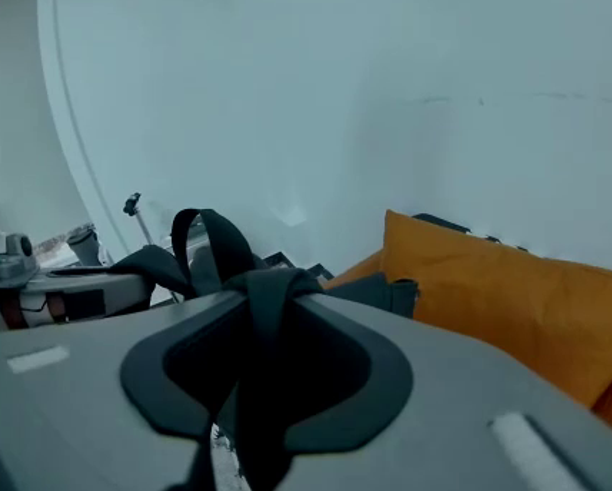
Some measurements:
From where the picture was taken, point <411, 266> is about 46 centimetres away.
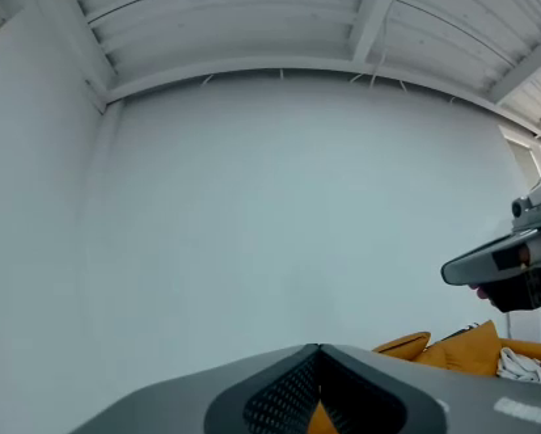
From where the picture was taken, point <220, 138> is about 135 centimetres away.
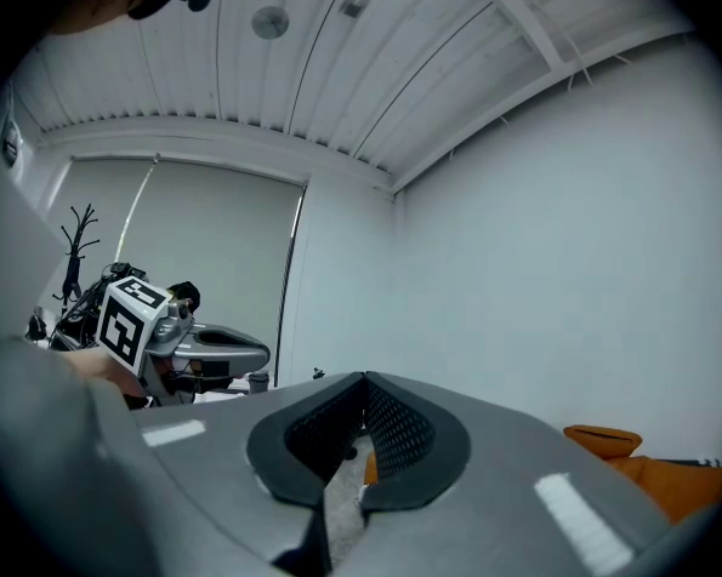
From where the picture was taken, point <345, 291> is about 181 centimetres away.
